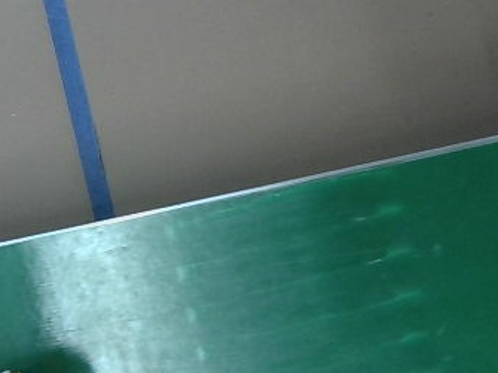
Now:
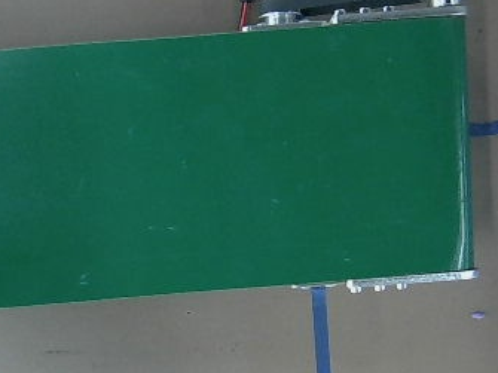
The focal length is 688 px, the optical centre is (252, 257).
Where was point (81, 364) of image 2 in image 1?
out of view
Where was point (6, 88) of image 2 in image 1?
[218, 255]
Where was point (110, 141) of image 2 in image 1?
[394, 322]
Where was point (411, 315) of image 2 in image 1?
out of view
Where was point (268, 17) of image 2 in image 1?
out of view
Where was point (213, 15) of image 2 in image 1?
out of view
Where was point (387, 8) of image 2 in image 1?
out of view
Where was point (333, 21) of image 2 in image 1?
out of view
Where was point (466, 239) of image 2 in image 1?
out of view
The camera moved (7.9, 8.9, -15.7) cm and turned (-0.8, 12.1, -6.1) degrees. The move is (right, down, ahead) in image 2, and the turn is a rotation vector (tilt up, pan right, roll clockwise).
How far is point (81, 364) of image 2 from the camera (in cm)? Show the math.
In image 1: out of view, so can't triangulate
Depth by eye ≈ 48.5 cm
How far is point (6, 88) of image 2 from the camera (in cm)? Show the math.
In image 1: (218, 255)
Lens distortion: small
Corrected for the turn = (218, 255) rotated by (0.8, -12.1, 6.1) degrees = (70, 233)
Disparity in y = 233 - 88 = 145 px
Pixels from centre = 233 - 257 = -24 px
Depth = (focal length · move down - pixels from centre · move ahead) / disparity = (688 · 8.9 - (-24) · (-15.7)) / 145 = (6123.2 - 376.8) / 145 = 5746.4 / 145 = 39.6 cm
